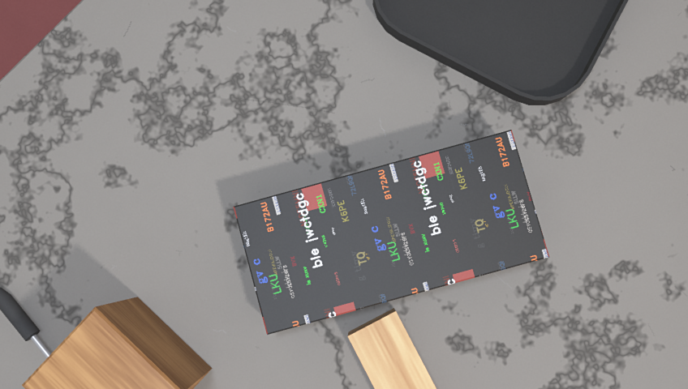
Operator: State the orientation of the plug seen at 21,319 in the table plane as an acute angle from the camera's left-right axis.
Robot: 49 deg
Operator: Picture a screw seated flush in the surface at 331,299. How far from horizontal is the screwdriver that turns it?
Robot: 90 deg
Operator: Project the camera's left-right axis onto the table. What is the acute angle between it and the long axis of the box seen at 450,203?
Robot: 15 deg
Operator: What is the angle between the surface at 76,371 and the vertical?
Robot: 90 deg
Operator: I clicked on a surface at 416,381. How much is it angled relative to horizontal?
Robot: 0 deg
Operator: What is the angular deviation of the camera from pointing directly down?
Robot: 4 deg
